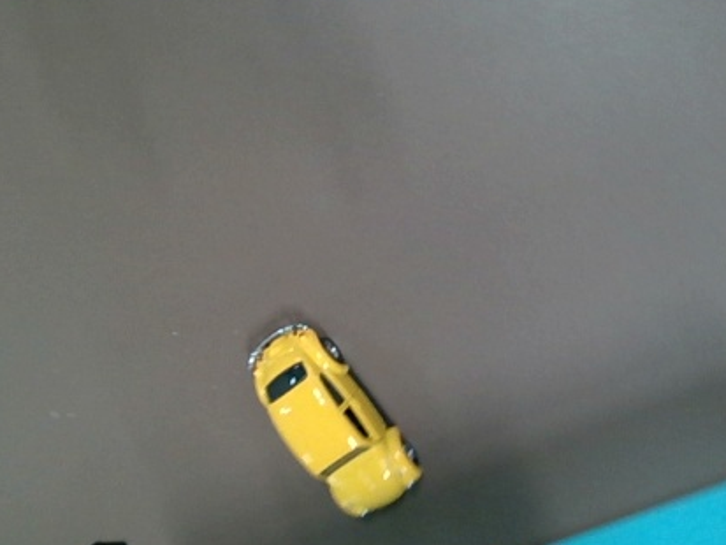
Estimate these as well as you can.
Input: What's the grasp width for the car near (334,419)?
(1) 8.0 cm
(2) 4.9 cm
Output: (2)
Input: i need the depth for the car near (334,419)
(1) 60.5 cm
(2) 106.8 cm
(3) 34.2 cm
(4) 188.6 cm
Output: (3)
